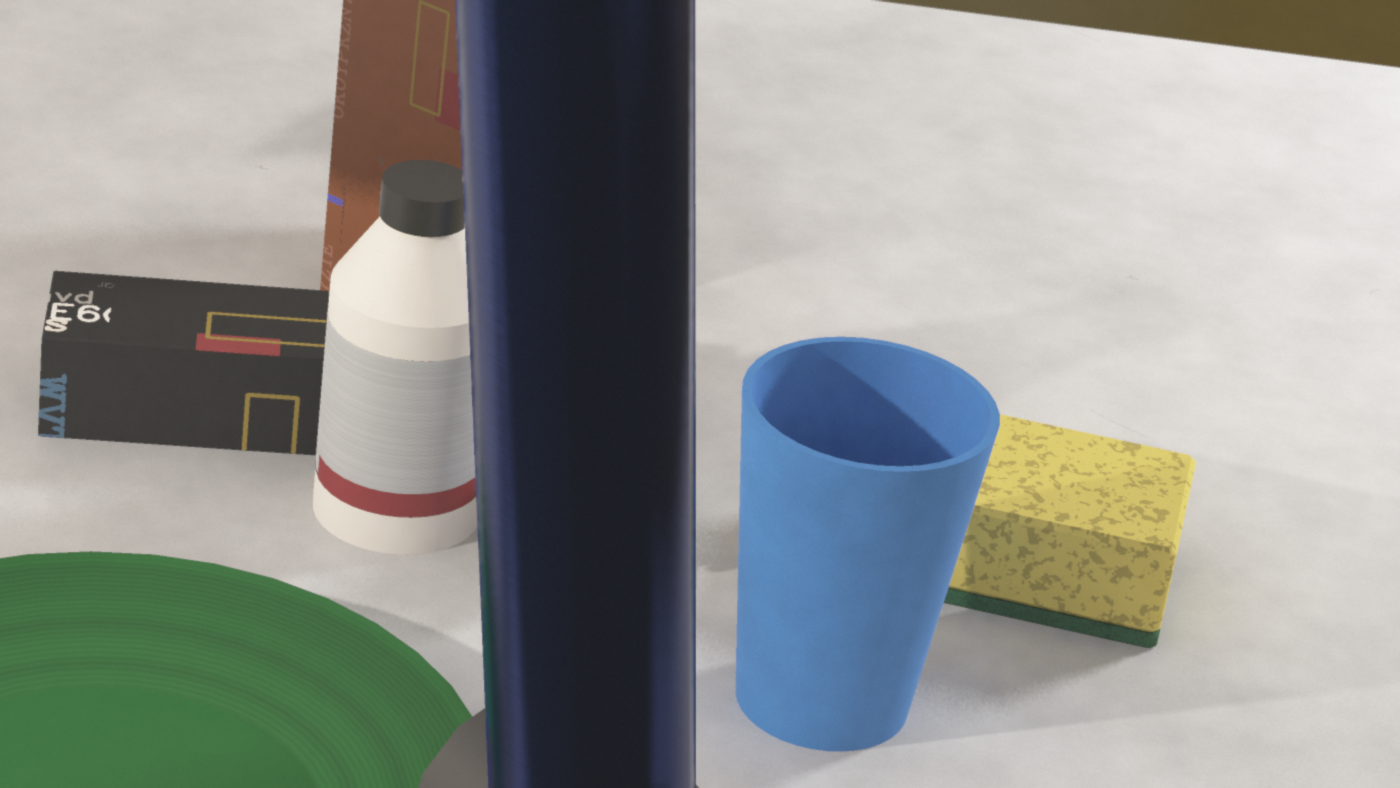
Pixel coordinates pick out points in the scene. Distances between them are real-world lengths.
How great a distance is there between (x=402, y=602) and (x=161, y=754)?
0.124 m

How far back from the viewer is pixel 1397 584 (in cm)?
134.6

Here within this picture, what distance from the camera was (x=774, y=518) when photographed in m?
1.175

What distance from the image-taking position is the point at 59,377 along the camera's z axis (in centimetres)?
131.0

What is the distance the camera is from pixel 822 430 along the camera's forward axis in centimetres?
122.7

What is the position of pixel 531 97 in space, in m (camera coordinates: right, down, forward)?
(-0.034, -0.061, 0.773)

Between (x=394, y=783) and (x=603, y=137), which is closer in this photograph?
(x=603, y=137)

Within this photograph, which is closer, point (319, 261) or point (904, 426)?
point (904, 426)

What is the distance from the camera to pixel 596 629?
851 mm

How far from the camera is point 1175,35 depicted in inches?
154.74

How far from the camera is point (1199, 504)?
1.378 metres

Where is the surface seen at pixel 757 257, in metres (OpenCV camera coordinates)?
(0.023, -0.054, 1.501)

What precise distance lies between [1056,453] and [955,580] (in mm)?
61

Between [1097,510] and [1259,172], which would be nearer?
[1097,510]

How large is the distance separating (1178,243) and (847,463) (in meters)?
0.442

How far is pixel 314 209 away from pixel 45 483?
0.232 meters

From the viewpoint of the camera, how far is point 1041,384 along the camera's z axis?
1440mm
